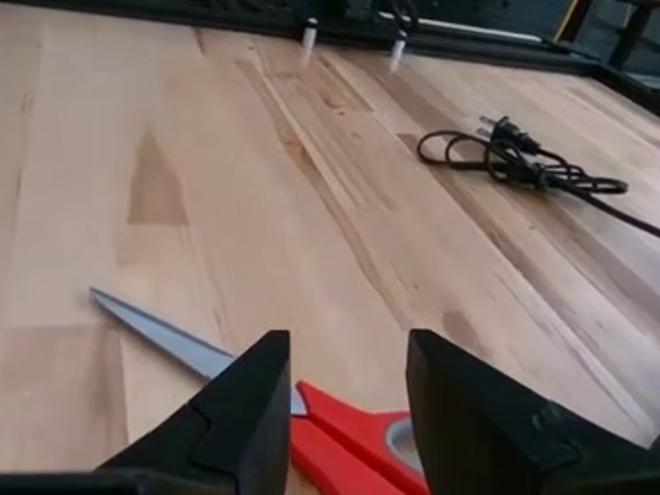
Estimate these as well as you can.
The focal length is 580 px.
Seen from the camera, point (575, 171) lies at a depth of 43.7 cm.
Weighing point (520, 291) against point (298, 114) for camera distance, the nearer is point (520, 291).
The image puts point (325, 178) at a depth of 37.3 cm.
